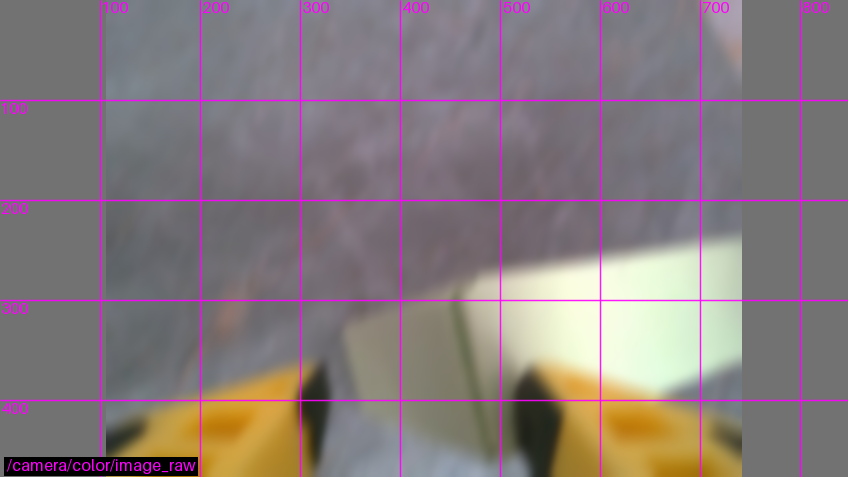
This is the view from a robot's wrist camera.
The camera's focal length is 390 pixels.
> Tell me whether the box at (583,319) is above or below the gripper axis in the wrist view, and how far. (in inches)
up 0.2
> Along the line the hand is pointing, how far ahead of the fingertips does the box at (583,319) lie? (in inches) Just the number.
0.8
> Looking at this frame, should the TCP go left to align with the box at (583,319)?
No
